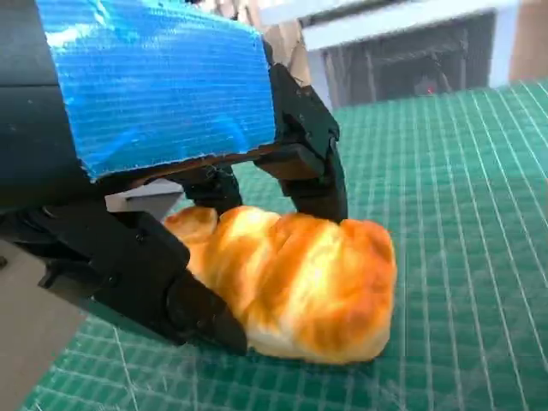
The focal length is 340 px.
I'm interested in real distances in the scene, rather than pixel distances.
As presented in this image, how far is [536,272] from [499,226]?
0.03m

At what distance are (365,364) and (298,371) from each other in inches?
1.07

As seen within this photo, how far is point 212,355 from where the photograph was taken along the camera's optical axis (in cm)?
15.4

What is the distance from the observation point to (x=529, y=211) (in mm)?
169

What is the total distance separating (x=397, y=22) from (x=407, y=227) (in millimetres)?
843

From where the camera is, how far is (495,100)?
26.6 cm

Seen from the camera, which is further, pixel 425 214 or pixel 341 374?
pixel 425 214

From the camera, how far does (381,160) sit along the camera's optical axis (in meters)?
0.24

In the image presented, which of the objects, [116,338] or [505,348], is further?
[116,338]

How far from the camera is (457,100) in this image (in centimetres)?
28.2

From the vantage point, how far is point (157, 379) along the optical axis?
5.93 inches

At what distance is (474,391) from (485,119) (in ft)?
0.67

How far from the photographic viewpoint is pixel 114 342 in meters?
0.17

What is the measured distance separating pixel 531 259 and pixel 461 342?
55 mm

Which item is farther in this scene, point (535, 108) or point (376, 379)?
point (535, 108)

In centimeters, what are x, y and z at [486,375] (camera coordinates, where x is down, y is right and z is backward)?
(5.9, 7.5, -11.7)

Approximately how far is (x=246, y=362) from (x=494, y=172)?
0.18m

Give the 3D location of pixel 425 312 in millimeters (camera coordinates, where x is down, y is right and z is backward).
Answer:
(44, 65, -142)

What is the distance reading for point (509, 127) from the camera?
232 mm

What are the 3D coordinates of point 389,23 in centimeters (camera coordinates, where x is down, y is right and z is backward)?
(-46.7, 29.5, -84.4)

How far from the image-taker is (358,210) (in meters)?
0.21
